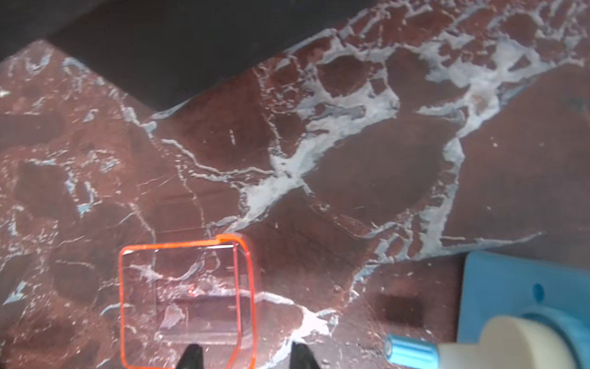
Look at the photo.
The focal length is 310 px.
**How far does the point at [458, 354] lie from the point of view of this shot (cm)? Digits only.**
13.0

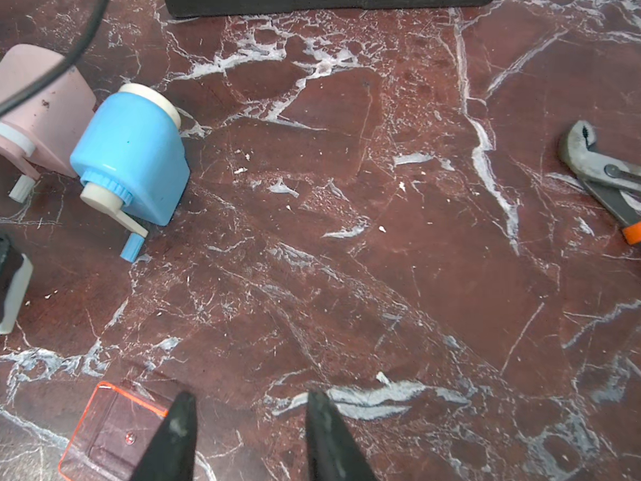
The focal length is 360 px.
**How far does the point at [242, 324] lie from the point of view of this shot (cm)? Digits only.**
26.7

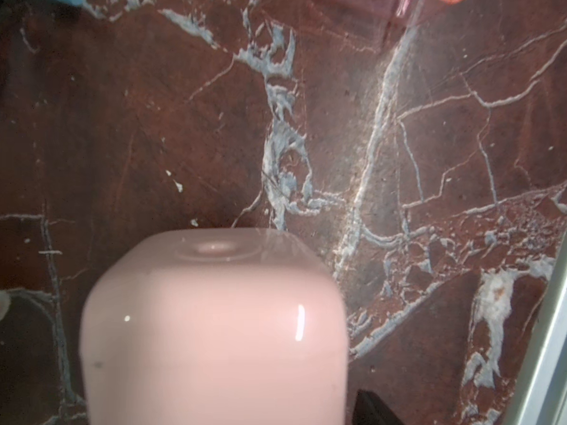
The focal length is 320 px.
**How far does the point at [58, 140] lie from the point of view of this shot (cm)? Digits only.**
11.8

